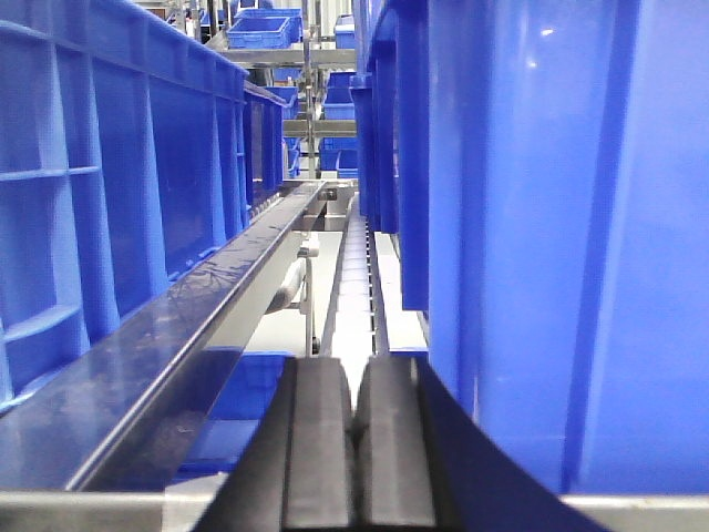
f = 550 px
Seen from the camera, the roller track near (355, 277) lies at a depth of 0.52 metres.
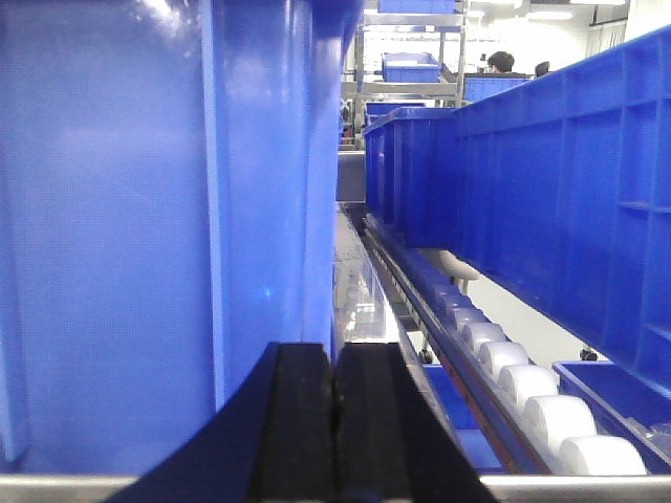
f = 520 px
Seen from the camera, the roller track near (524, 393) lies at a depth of 0.29 metres.
